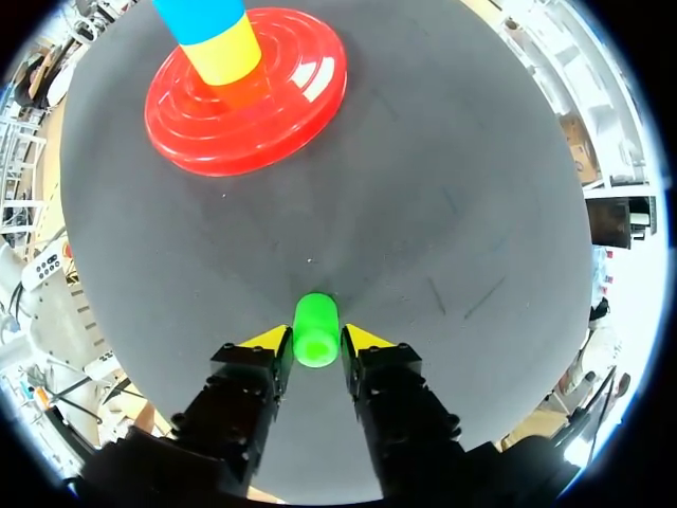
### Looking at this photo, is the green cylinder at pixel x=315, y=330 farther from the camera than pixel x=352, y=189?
no

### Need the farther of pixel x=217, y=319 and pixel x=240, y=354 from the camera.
pixel x=217, y=319

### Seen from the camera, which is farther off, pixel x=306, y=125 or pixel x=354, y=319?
pixel x=354, y=319

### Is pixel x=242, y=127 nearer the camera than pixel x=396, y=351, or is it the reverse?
pixel x=396, y=351

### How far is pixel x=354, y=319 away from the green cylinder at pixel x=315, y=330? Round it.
about 0.06 m

